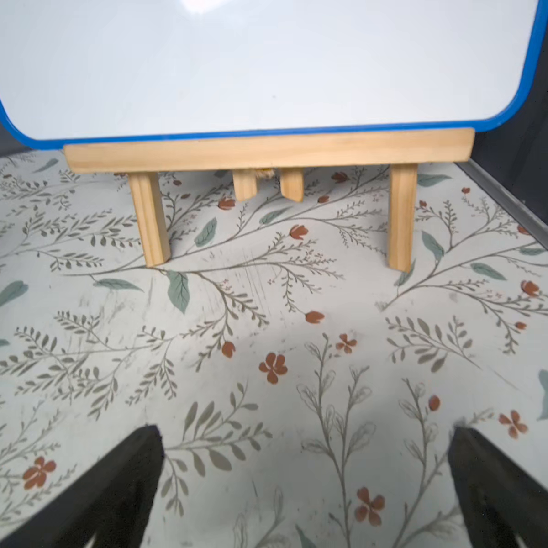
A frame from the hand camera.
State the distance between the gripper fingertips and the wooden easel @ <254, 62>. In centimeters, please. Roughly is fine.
Estimated at 15 centimeters.

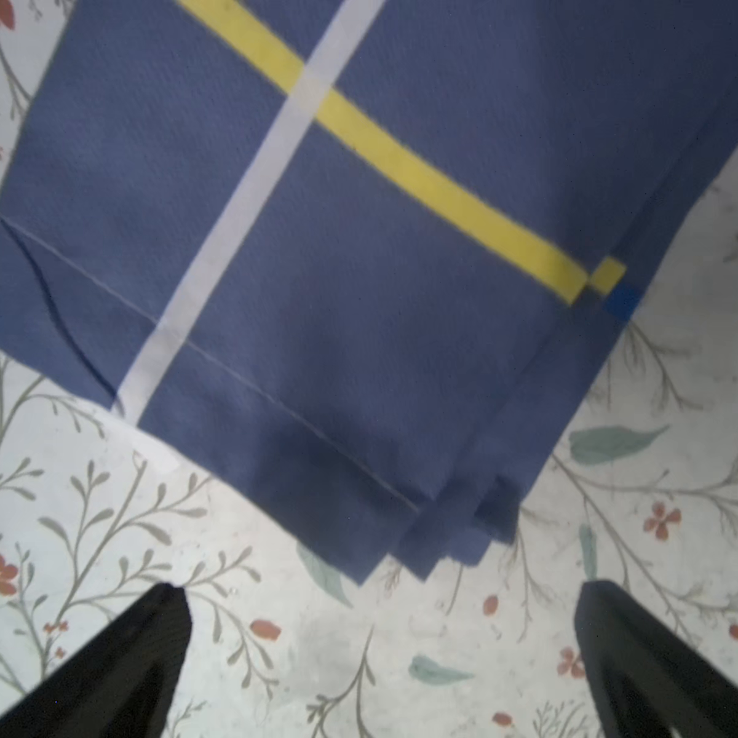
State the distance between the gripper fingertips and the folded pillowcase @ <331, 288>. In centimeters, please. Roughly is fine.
Estimated at 7 centimeters.

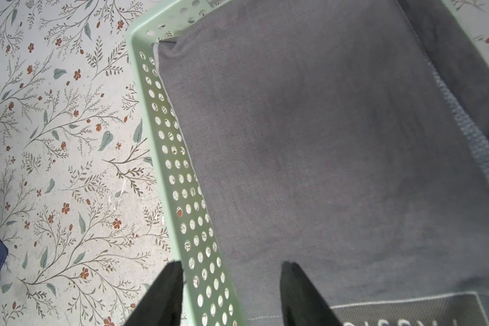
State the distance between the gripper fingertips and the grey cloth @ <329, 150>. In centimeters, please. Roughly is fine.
Estimated at 12 centimeters.

